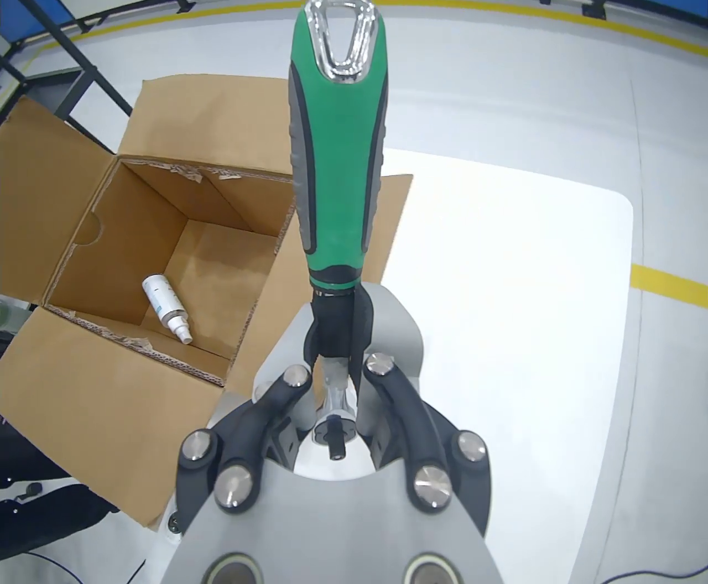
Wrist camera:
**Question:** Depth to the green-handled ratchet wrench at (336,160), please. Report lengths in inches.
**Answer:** Around 3.0 in.

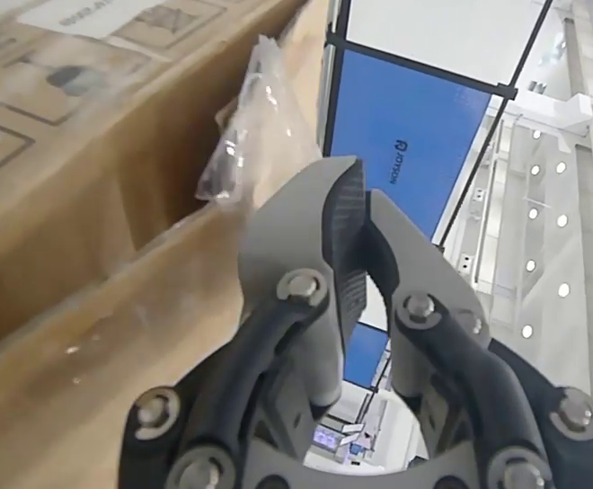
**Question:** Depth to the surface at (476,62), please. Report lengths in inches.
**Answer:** Around 83.6 in.

